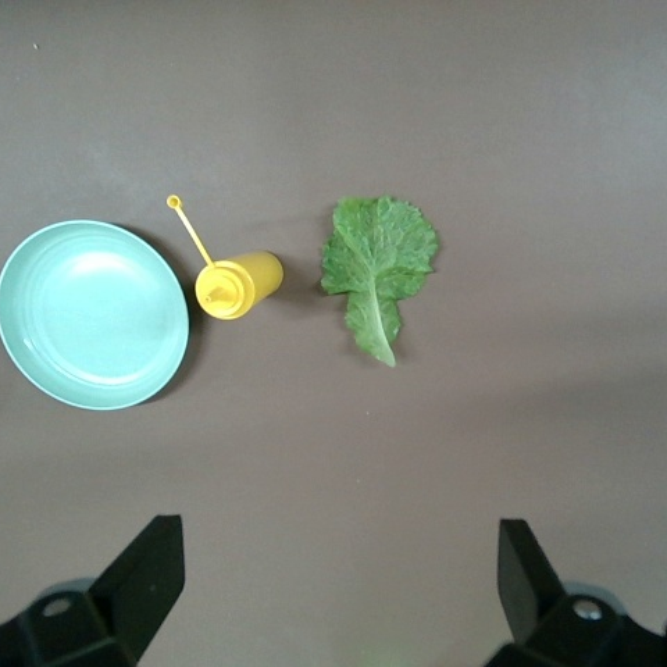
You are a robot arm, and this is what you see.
(1) Going straight to the green lettuce leaf from the yellow squeeze bottle located at (239, 285), does the wrist move toward the image's left or right side?
Solution: right
(2) Seen from the reverse side of a transparent slide of this photo, which side of the yellow squeeze bottle located at (239, 285) is the green lettuce leaf on: left or right?
Solution: left
